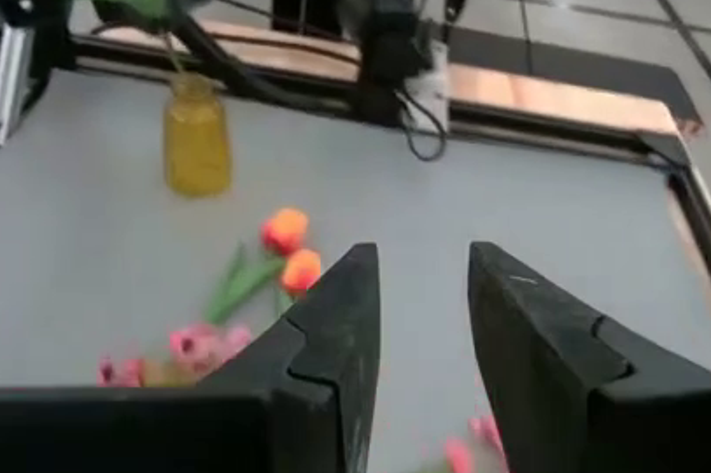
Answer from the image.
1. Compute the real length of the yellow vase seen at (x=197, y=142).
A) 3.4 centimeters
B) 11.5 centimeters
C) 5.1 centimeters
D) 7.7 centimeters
B
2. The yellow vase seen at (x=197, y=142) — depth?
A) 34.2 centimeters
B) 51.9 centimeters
B
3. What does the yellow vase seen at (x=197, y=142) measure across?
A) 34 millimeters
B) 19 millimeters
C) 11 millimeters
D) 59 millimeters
D
